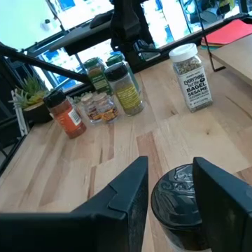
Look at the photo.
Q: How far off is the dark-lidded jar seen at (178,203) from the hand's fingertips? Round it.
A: 1 in.
